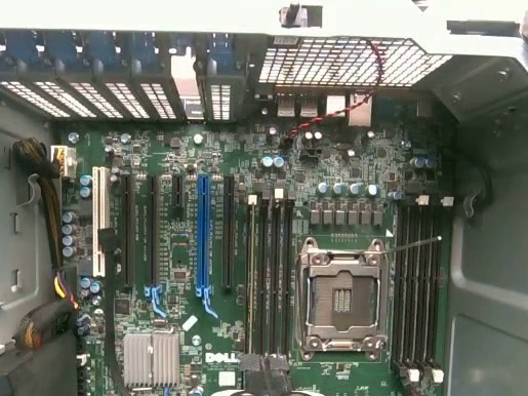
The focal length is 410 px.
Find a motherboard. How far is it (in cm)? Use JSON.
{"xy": [269, 243], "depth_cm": 33.3}
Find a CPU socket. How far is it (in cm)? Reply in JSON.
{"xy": [341, 302], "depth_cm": 33.6}
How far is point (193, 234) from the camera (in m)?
0.332
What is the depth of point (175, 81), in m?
0.230
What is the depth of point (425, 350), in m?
0.341
